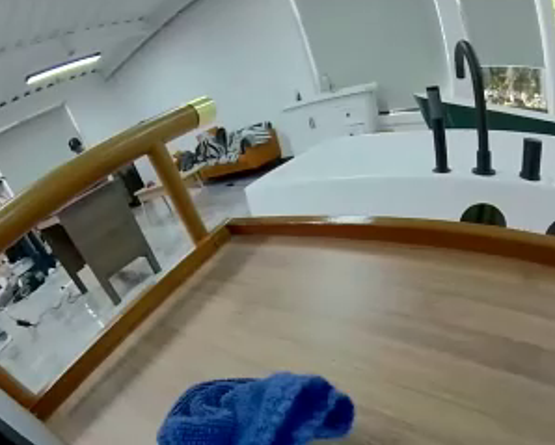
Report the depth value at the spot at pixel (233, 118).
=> 4454 millimeters
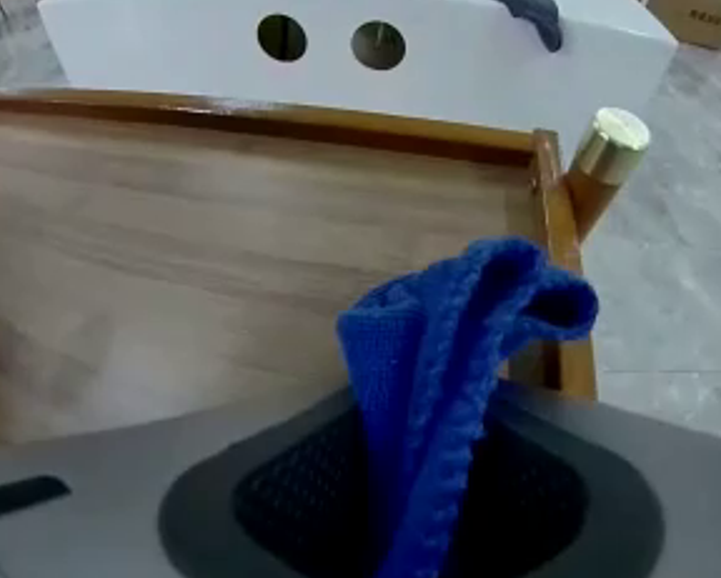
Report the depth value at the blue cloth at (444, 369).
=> 81 millimeters
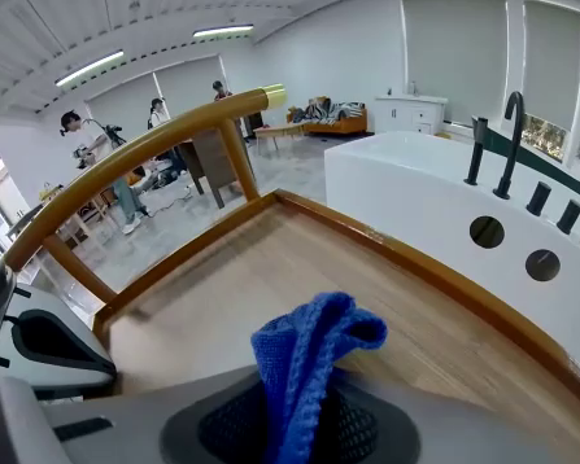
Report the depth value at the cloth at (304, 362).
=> 67 millimeters
